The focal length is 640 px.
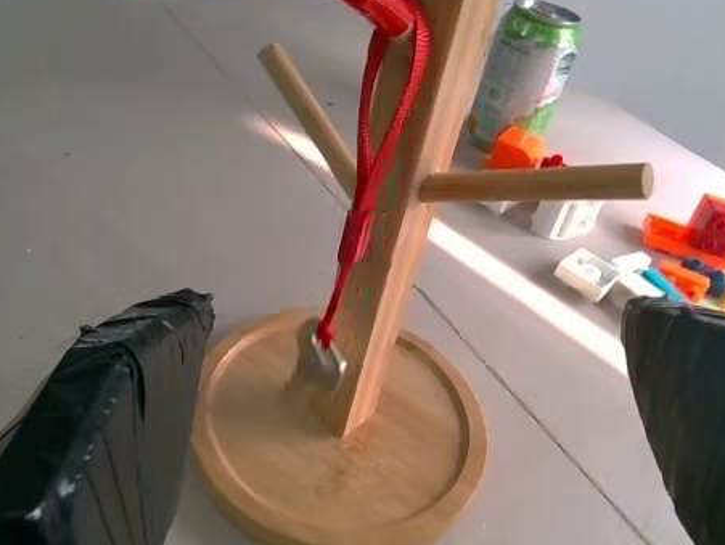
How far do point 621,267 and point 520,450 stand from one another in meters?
0.172

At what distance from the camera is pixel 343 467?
249mm

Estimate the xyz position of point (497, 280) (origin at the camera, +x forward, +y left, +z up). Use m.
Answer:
(0.386, -0.081, -0.005)

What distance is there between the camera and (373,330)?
0.226 meters

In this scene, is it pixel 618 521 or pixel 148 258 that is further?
pixel 148 258

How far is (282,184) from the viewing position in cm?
41.6

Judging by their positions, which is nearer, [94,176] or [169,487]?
[169,487]

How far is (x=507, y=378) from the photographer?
317 mm

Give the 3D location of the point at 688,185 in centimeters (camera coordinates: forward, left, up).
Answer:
(57.3, -29.4, 7.8)

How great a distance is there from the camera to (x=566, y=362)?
0.337 meters

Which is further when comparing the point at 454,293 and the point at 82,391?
the point at 454,293

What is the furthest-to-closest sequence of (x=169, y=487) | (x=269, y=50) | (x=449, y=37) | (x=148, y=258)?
(x=148, y=258) > (x=269, y=50) > (x=449, y=37) > (x=169, y=487)

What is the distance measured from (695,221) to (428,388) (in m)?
0.289

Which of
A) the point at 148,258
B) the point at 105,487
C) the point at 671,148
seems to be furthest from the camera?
the point at 671,148

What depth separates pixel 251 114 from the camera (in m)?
0.483

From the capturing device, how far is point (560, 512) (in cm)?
26.1

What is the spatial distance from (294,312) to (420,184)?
0.140 m

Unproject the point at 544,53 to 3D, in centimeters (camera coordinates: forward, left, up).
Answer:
(48.3, -13.9, 16.7)

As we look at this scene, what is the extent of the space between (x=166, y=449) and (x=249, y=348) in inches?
8.24

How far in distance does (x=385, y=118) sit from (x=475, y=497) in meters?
0.162

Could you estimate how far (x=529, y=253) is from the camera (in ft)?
1.375

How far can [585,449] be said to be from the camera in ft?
0.949

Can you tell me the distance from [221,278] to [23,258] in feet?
0.323
